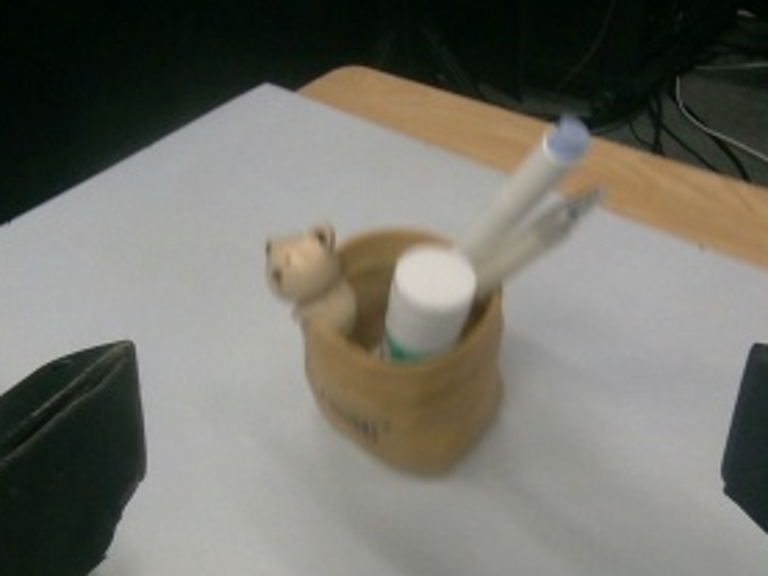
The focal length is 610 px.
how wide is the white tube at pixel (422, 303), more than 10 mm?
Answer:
Yes.
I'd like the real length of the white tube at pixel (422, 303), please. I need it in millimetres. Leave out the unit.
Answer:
37
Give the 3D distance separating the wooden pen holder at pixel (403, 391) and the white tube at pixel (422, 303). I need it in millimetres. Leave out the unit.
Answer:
41
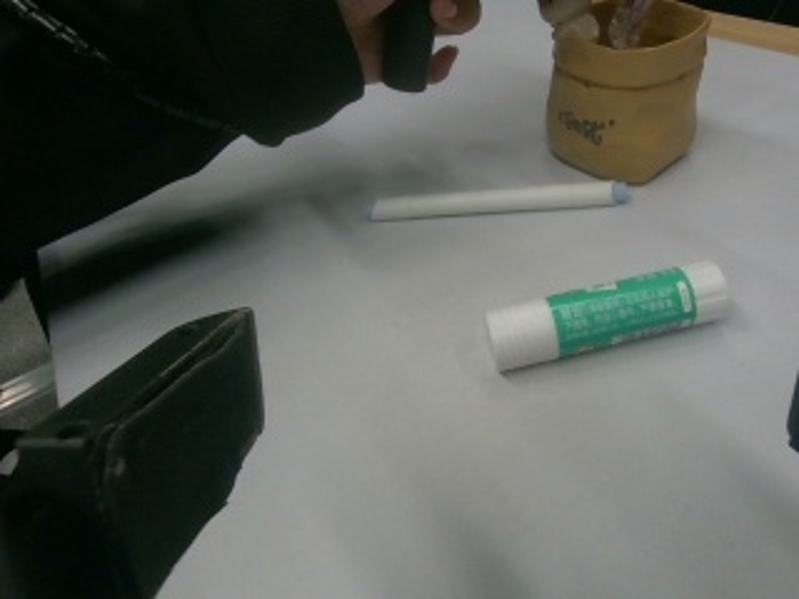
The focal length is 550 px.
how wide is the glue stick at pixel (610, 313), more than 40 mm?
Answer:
No.
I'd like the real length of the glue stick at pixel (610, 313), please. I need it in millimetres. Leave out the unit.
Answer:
95
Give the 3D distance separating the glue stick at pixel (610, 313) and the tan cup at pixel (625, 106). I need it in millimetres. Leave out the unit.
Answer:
122
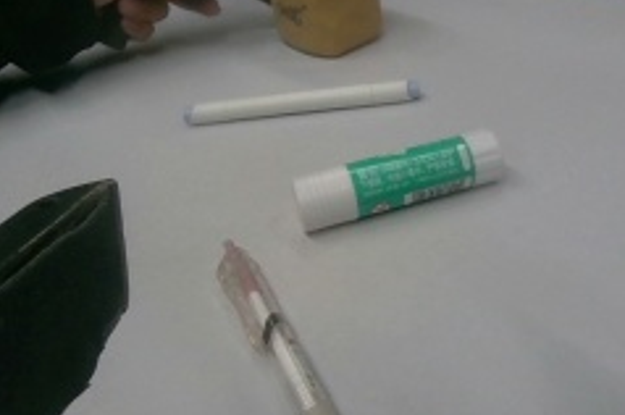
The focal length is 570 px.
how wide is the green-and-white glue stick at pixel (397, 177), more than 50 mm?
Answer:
No.
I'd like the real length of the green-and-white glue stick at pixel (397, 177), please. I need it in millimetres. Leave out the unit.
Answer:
95
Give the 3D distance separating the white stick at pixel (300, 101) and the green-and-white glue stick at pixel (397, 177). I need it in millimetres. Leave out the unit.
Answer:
115
